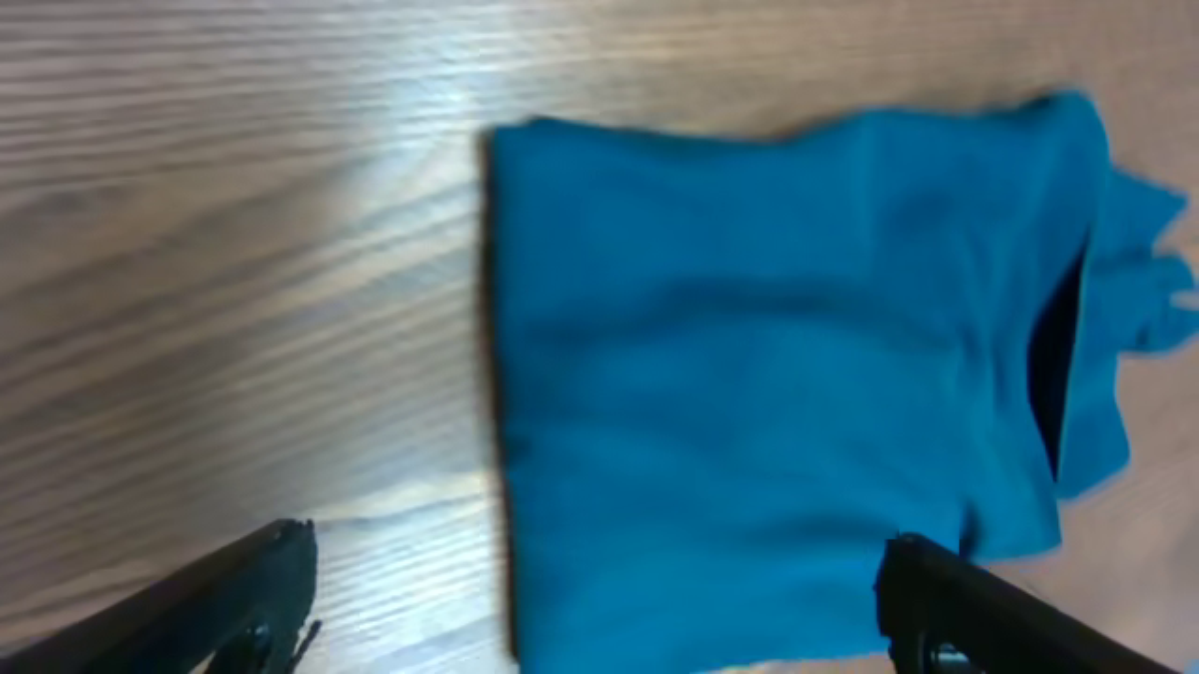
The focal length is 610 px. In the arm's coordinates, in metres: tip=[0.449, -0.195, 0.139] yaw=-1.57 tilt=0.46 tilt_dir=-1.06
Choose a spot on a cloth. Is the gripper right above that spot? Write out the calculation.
Cloth: pixel (817, 317)
Where the gripper would land: (442, 344)
Error right in the picture: about 0.144 m
Error up in the picture: about 0.007 m
Picture right, in the arm's axes = (cos(yaw), sin(yaw)) = (cos(-1.57), sin(-1.57)) = (0.001, -1.000)
Picture up, in the arm's axes = (-sin(yaw), cos(yaw)) = (1.000, 0.001)
Move = error right * picture right + error up * picture up = 0.144 * (0.001, -1.000) + 0.007 * (1.000, 0.001) = (0.007, -0.144) m
Goal = tip + move = (0.449, -0.195) + (0.007, -0.144) = (0.456, -0.339) m
Distance to move = sqrt(0.007^2 + (-0.144)^2) = 0.144 m
Lined up (within 0.02 m)? 0.144 >= 0.02, so no
